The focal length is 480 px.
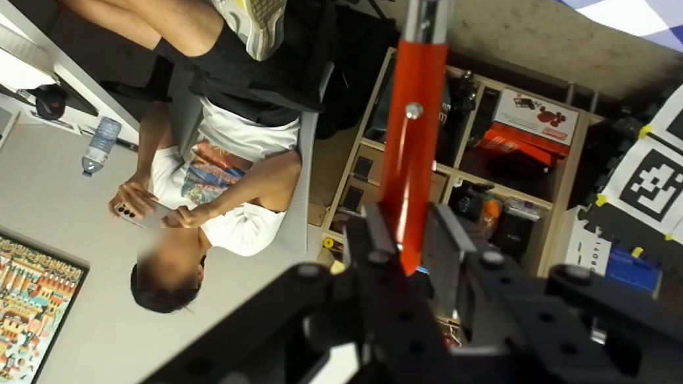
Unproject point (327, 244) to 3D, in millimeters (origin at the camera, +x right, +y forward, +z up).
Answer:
(-60, 2047, -223)

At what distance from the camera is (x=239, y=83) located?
1155mm

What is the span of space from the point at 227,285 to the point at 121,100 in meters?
1.029

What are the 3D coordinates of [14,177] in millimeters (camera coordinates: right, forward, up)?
(-1656, 2351, 71)

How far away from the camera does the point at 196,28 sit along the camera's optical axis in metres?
0.984

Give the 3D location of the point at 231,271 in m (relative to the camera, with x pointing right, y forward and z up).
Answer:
(-0.526, 2.287, -0.378)

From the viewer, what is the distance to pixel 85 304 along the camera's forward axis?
7.481 feet

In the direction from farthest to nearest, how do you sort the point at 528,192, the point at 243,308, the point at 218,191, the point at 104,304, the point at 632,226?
the point at 104,304 → the point at 528,192 → the point at 218,191 → the point at 632,226 → the point at 243,308

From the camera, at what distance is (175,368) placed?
8.6 centimetres

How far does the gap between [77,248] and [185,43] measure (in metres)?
1.725

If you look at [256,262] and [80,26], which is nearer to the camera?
[80,26]

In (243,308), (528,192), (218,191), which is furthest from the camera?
(528,192)

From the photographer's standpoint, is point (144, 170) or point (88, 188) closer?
point (144, 170)

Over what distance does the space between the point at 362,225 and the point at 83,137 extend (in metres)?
2.598

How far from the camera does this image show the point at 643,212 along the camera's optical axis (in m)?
1.318

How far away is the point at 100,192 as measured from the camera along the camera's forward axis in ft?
7.673

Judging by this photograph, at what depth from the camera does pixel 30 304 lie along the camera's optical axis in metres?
2.274

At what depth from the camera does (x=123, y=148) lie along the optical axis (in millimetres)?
2344

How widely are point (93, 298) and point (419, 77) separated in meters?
2.523

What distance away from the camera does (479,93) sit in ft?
5.765

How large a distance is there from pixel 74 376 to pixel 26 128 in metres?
1.259

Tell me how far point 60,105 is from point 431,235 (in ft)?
5.042
